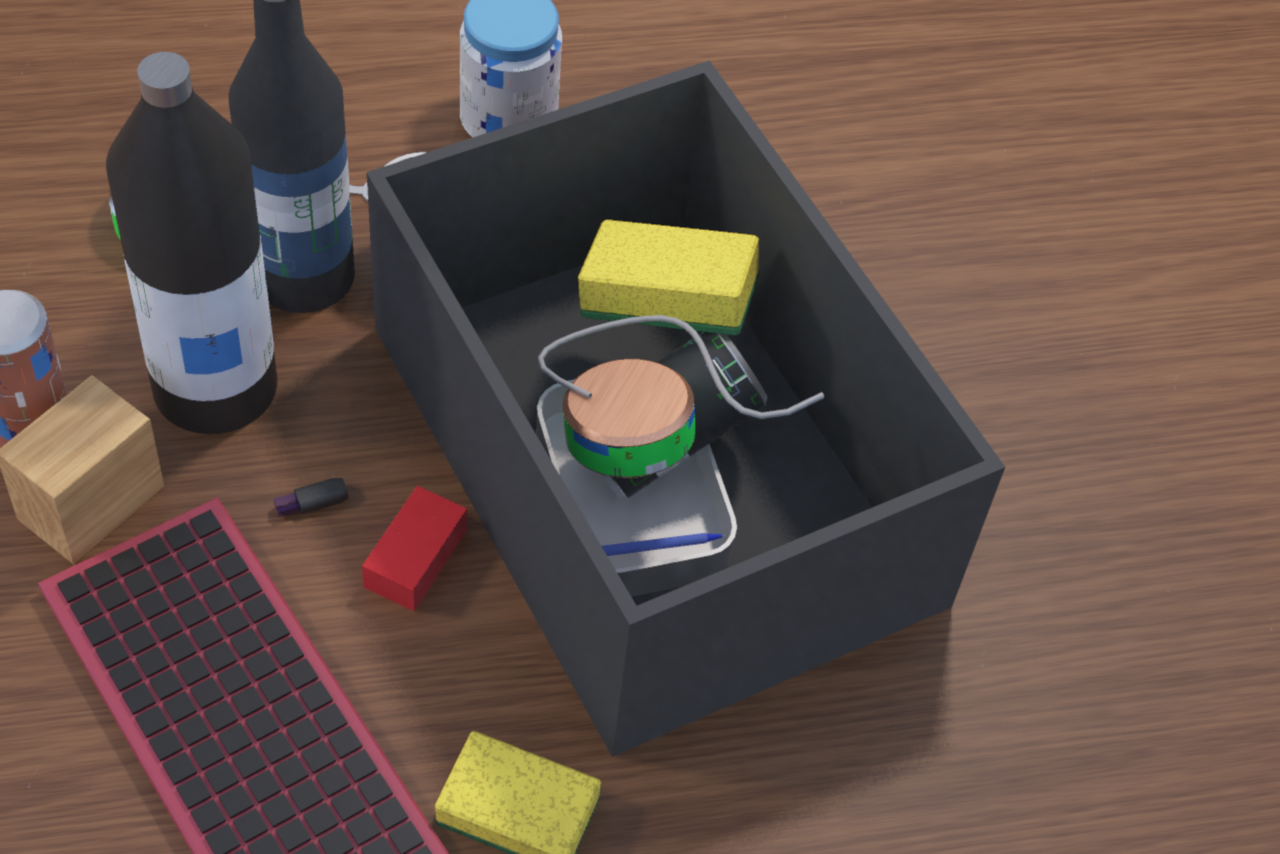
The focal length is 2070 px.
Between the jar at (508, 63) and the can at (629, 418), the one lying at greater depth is the jar.
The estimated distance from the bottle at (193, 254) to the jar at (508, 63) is 1.2 feet.
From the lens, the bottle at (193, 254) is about 4.2 feet away.
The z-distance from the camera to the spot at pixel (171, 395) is 4.6 feet.
